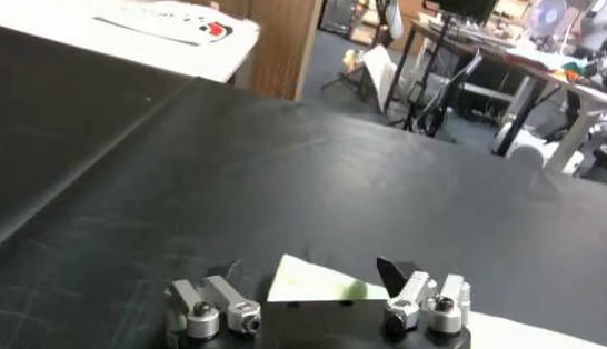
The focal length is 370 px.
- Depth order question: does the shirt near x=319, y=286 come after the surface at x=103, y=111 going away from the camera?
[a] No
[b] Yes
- [a] No
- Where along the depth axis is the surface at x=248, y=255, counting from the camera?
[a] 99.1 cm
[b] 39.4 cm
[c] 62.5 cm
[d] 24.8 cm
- [d] 24.8 cm
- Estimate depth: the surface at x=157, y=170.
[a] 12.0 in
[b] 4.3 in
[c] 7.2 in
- [a] 12.0 in
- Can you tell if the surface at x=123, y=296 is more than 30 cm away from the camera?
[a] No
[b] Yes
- [a] No
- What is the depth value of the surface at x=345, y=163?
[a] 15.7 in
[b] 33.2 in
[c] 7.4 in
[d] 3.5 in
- [a] 15.7 in
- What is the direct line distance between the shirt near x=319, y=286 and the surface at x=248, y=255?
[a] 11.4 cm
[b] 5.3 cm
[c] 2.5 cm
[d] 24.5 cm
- [b] 5.3 cm
